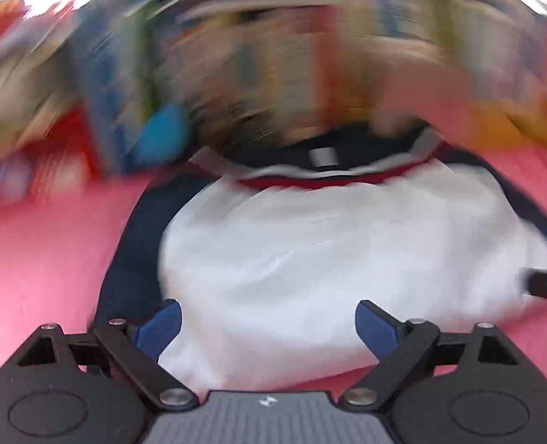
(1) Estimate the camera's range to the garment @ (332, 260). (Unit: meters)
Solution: 0.233 m.
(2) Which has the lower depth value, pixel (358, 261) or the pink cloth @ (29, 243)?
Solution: Pixel (358, 261).
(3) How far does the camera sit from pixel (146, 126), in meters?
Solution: 0.411 m.
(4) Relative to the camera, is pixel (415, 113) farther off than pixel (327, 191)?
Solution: Yes.
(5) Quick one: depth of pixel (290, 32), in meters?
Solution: 0.386 m.
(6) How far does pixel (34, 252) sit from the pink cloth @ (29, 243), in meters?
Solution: 0.031 m.
